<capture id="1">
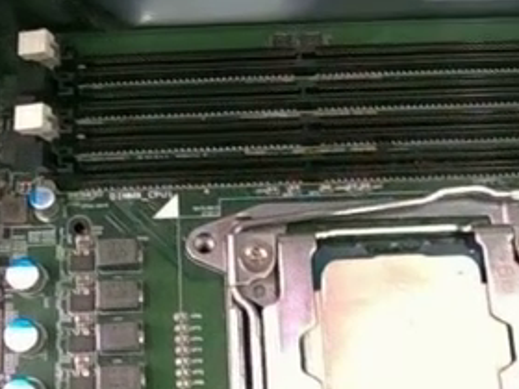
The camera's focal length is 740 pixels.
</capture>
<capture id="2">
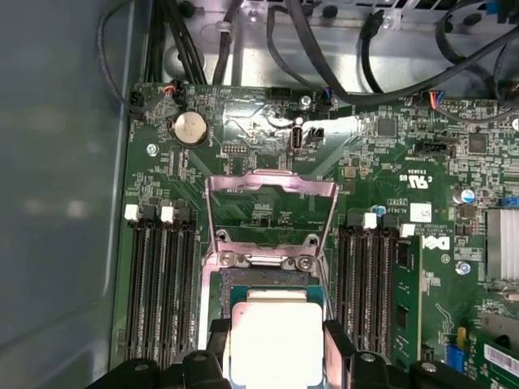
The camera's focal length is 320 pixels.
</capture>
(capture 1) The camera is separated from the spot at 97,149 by 0.190m.
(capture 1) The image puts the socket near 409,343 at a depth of 0.175m.
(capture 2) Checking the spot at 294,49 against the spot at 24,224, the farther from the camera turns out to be the spot at 294,49.
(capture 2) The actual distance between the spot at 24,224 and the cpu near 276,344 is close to 0.115m.
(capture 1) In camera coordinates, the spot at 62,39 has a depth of 0.197m.
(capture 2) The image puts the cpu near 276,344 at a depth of 0.145m.
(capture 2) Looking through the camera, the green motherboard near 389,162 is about 0.201m away.
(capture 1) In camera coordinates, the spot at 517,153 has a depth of 0.197m.
